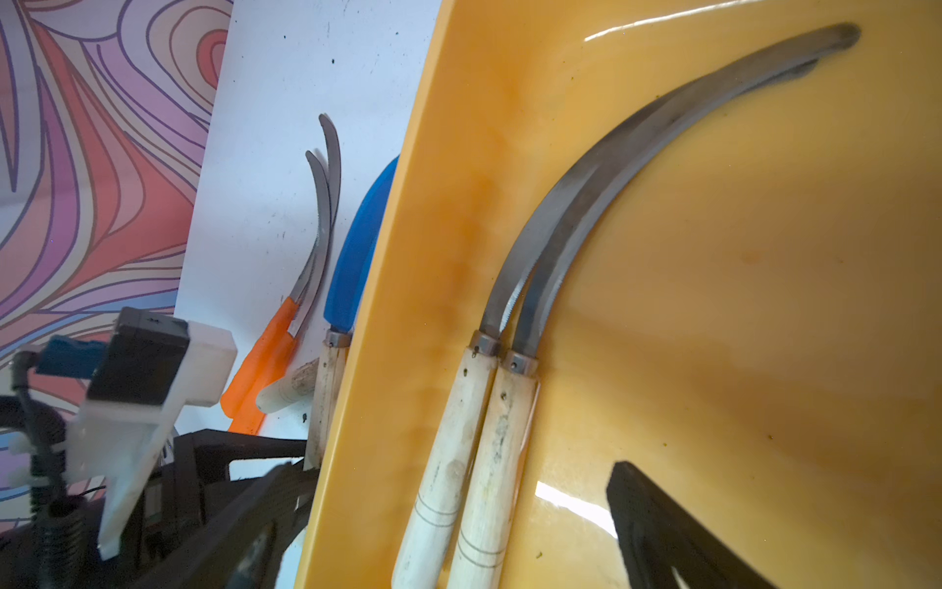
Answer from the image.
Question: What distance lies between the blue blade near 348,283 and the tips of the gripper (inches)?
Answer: Measured from the fingertips, the blue blade near 348,283 is 6.8 in away.

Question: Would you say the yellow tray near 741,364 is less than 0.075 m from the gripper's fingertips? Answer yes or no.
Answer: no

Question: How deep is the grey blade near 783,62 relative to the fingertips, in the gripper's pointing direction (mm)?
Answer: The fingertips would come level with the grey blade near 783,62 after a forward move of 74 mm.

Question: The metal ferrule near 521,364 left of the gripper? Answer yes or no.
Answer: no

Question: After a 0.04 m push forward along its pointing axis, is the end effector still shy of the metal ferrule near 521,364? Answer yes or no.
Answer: yes

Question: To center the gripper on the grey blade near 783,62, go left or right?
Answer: To reach the grey blade near 783,62, the hand has to go right.

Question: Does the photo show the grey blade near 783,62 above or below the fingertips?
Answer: In the photo, the grey blade near 783,62 is above the fingertips.

